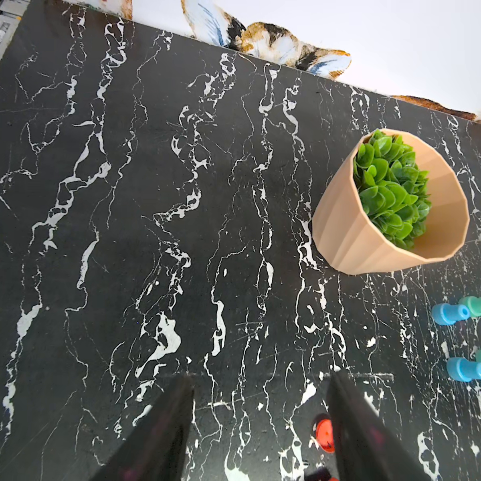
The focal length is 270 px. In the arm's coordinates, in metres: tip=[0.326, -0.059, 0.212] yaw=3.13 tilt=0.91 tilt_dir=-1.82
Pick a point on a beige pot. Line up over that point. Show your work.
Beige pot: pixel (353, 246)
Where the gripper would land: (207, 368)
Gap right in the image ≈ 0.128 m
Gap up in the image ≈ 0.104 m
Image right, in the arm's axes = (cos(yaw), sin(yaw)) = (cos(3.13), sin(3.13)) = (-1.000, 0.012)
Image up, in the arm's axes = (-sin(yaw), cos(yaw)) = (-0.012, -1.000)
Move = gap right × image right + gap up × image up = 0.128 × (-1.000, 0.012) + 0.104 × (-0.012, -1.000) = (-0.129, -0.102) m
Goal = tip + move = (0.326, -0.059) + (-0.129, -0.102) = (0.197, -0.161) m
Length of the move = √((-0.129)² + (-0.102)²) = 0.164 m
Already lined up (within 0.02 m)? 0.164 ≥ 0.02, so no
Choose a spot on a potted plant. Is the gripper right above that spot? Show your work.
Potted plant: pixel (382, 227)
Where the gripper would land: (207, 368)
Gap right in the image ≈ 0.145 m
Gap up in the image ≈ 0.115 m
Image right, in the arm's axes = (cos(yaw), sin(yaw)) = (cos(3.13), sin(3.13)) = (-1.000, 0.012)
Image up, in the arm's axes = (-sin(yaw), cos(yaw)) = (-0.012, -1.000)
Move = gap right × image right + gap up × image up = 0.145 × (-1.000, 0.012) + 0.115 × (-0.012, -1.000) = (-0.146, -0.113) m
Goal = tip + move = (0.326, -0.059) + (-0.146, -0.113) = (0.180, -0.172) m
Length of the move = √((-0.146)² + (-0.113)²) = 0.185 m
Lined up (within 0.02 m)? 0.185 ≥ 0.02, so no
